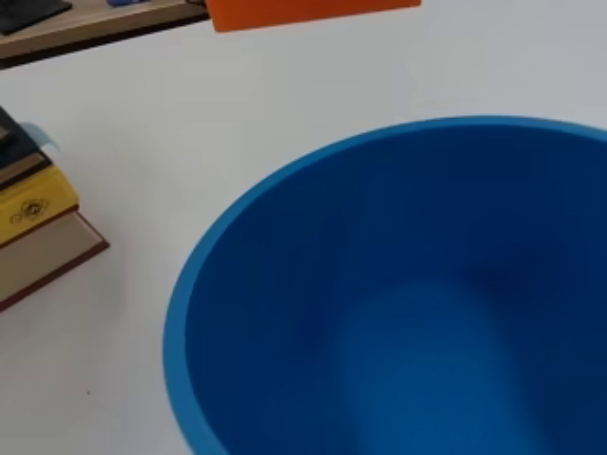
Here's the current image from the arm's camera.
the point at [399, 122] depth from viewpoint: 42 centimeters
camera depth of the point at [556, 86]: 42 centimeters
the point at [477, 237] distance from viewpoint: 24 centimeters
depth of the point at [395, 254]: 25 centimeters
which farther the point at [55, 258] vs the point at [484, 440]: the point at [55, 258]
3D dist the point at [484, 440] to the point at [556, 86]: 29 centimeters
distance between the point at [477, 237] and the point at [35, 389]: 23 centimeters
